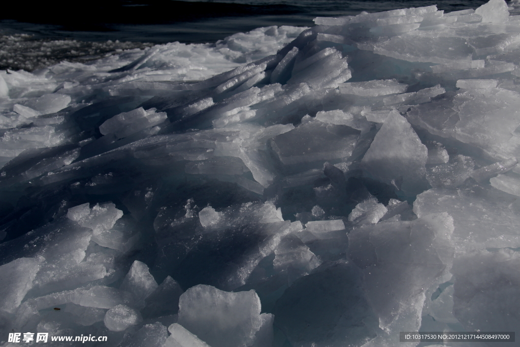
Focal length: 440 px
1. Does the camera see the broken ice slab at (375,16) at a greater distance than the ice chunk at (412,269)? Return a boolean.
true
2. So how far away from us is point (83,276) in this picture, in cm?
173.5 centimetres
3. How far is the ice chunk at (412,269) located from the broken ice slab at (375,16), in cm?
171.7 centimetres
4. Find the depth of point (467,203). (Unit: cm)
175.0 centimetres
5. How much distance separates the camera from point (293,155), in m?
1.990 metres
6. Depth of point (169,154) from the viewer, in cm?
208.0 centimetres
